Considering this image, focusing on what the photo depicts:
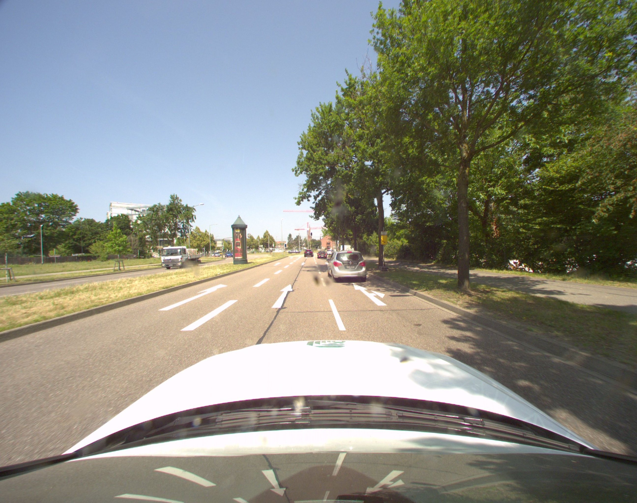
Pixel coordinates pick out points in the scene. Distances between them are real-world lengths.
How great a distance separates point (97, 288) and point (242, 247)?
17131mm

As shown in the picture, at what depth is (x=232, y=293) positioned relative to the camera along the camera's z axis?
8929mm

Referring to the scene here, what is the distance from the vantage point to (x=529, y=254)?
12599mm

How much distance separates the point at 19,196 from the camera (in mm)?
63037

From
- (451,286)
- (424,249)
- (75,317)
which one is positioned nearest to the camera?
(75,317)

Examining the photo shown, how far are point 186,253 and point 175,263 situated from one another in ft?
6.18

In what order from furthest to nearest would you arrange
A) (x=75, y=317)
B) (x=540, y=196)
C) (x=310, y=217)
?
(x=310, y=217), (x=540, y=196), (x=75, y=317)

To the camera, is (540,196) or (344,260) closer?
(344,260)

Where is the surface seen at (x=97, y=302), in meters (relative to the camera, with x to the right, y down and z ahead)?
(-6.21, 1.42, 6.56)

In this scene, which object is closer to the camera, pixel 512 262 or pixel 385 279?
pixel 385 279

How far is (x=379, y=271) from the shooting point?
1586 centimetres

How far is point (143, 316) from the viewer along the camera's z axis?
19.2ft

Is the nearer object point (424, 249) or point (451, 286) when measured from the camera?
point (451, 286)

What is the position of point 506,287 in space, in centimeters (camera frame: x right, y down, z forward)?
(650, 130, 846)

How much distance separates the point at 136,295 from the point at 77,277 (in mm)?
19130

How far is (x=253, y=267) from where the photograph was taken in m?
22.2

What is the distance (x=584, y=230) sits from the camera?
9.92 metres

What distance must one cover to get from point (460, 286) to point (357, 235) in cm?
2222

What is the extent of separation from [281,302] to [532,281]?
9602 millimetres

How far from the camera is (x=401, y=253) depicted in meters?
26.7

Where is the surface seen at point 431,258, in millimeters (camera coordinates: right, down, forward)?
(9273, 738, 20417)

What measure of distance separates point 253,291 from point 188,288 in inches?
129

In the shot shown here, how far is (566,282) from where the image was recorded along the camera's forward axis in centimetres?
868
